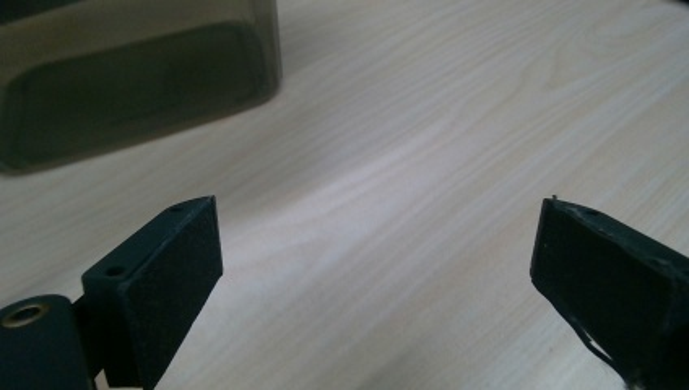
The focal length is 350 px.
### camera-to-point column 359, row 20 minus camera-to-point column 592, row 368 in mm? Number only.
155

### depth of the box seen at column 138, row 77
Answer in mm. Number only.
237

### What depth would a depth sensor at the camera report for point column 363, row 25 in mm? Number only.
305

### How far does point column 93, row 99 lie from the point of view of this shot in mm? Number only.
230

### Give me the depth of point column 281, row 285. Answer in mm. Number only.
178

